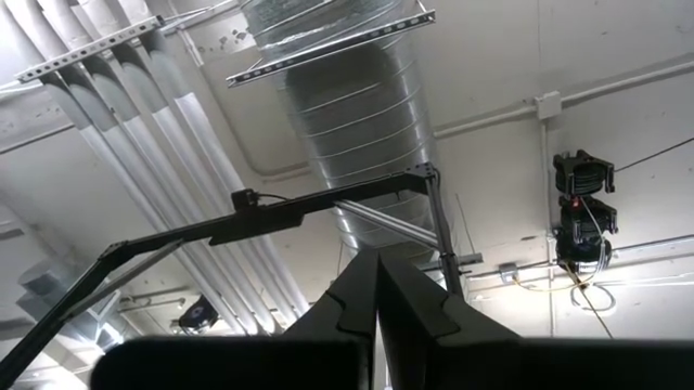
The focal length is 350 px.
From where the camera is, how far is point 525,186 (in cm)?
214.7

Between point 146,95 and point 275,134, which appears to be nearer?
point 146,95

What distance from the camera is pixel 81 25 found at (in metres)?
2.042

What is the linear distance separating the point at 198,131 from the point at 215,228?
1349mm

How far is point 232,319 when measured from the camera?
2.157 m

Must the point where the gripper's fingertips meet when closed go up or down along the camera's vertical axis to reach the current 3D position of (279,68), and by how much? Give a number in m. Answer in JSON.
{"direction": "up", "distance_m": 0.673}

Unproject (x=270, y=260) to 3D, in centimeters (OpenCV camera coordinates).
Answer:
(-51.8, 40.8, 230.9)

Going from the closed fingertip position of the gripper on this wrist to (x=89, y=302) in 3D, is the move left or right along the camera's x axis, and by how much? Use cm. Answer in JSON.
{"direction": "left", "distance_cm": 60.7}

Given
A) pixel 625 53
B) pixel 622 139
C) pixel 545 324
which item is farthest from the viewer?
pixel 545 324

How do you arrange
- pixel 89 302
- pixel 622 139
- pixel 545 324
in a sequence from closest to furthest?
pixel 89 302, pixel 622 139, pixel 545 324

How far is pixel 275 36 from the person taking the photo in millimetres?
1747

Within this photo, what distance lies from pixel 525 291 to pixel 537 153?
1.069m

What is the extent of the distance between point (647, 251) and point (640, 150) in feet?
2.649

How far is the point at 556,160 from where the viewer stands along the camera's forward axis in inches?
79.41

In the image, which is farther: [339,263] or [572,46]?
[339,263]

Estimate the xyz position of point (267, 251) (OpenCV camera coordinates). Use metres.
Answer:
(-0.538, 0.350, 2.307)

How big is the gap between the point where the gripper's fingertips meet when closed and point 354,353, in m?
0.074

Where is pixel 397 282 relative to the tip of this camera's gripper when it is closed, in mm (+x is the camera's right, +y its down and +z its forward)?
(1, 0, -29)

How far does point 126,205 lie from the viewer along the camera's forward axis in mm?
2747

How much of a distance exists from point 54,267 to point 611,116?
12.978ft

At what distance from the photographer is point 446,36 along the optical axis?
184.6 cm

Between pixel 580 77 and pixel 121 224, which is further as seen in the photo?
pixel 121 224

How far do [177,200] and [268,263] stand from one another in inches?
32.40

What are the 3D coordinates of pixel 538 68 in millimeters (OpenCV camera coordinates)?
(1001, -688, 1846)

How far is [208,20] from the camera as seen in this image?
2480 mm

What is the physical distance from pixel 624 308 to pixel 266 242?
2.618 m

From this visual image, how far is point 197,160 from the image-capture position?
2.214 meters
